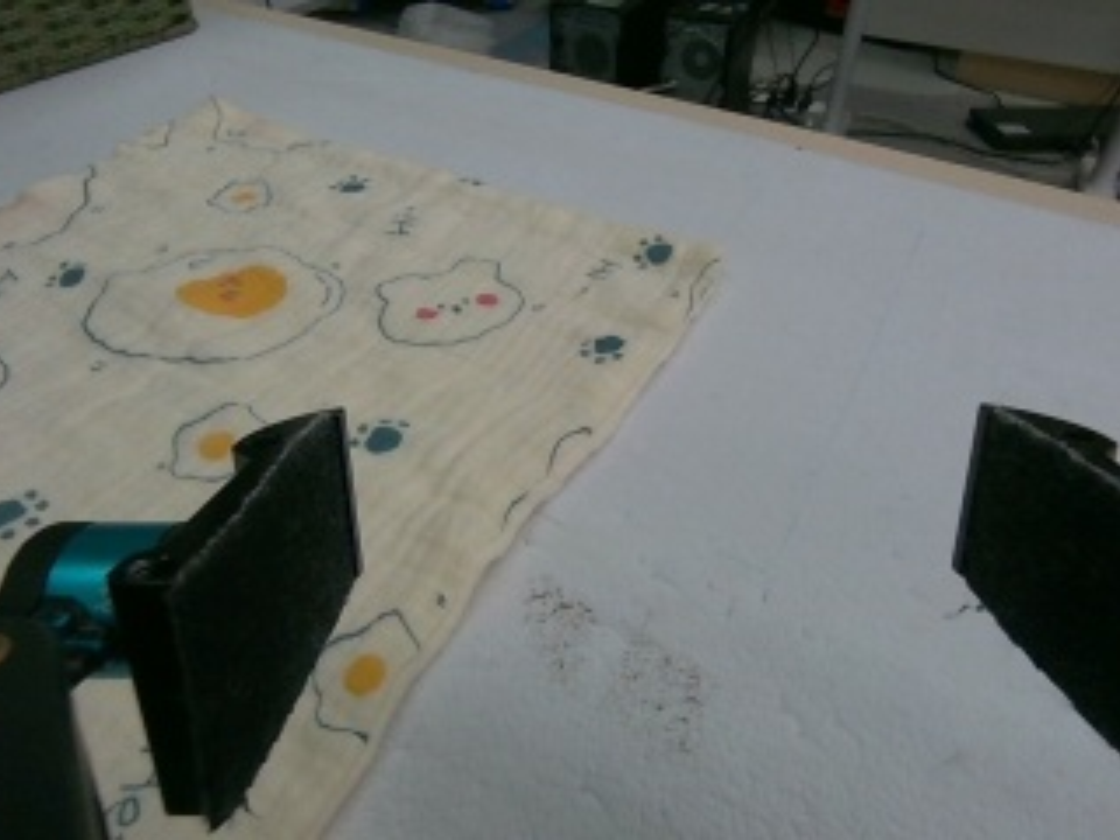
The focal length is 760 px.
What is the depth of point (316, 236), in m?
0.311
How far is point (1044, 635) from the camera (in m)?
0.084
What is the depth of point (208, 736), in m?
0.066
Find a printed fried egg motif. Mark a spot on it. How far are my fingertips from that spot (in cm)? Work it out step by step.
Where the fingertips would meet: pixel (637, 463), depth ≈ 11.2 cm
Printed fried egg motif: pixel (218, 306), depth ≈ 27.5 cm
Forward = object depth - fingertip depth = 27.5 - 11.2 = 16.3 cm
Right of the fingertips ≈ -13.9 cm
Down from the fingertips ≈ -4.7 cm
Straight-line distance = sqrt(forward^2 + right^2 + down^2) = sqrt(16.3^2 + (-13.9)^2 + (-4.7)^2) = 21.9 cm
